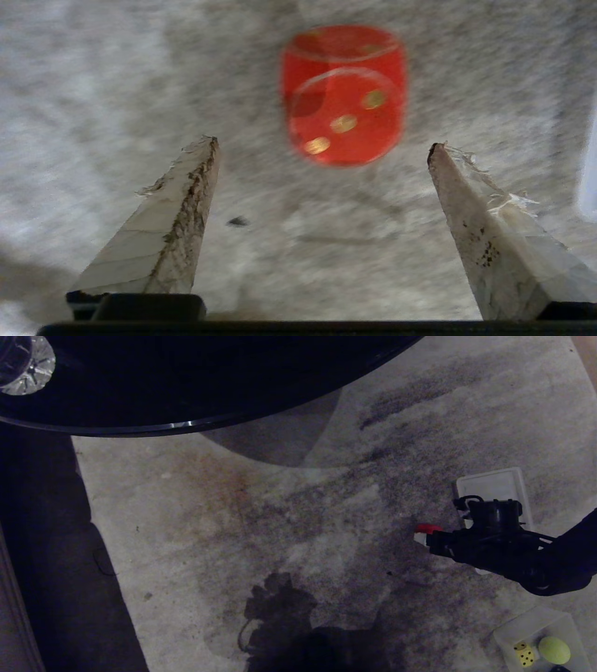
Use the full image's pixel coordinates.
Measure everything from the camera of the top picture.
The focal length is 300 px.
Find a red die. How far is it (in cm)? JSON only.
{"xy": [343, 95], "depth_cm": 10.5}
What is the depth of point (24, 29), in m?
0.15
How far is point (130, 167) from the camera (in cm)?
20.9
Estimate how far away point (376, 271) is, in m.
0.26
